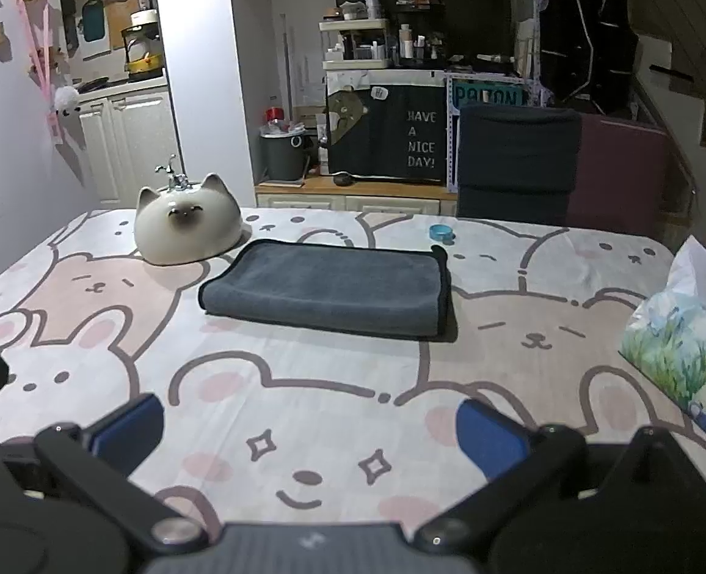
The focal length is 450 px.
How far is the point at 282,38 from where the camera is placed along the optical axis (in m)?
2.357

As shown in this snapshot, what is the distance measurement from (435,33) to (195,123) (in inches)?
53.42

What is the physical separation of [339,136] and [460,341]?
1986mm

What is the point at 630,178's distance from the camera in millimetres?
1725

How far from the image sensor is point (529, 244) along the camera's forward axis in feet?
2.235

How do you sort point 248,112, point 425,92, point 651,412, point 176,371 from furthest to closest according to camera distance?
point 248,112 → point 425,92 → point 176,371 → point 651,412

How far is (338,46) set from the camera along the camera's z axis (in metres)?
2.065

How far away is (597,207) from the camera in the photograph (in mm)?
1821

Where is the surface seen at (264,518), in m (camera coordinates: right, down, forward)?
(-0.066, 0.180, 0.317)

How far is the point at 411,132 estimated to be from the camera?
85.92 inches

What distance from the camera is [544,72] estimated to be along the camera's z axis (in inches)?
69.40

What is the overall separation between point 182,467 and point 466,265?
1.501 feet

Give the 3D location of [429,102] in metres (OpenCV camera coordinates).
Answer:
(0.387, -0.898, 2.075)

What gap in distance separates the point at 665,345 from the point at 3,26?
1506mm

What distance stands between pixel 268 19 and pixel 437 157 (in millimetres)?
1259

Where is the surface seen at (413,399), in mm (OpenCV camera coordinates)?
(59, 107, 425)

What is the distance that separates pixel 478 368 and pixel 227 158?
86.93 inches

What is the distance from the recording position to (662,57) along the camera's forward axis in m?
1.567

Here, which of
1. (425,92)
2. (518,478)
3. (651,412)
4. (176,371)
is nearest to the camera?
(518,478)

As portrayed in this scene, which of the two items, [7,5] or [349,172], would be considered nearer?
[7,5]

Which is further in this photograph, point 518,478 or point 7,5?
point 7,5

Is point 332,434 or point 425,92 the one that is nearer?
point 332,434

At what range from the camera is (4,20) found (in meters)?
0.782
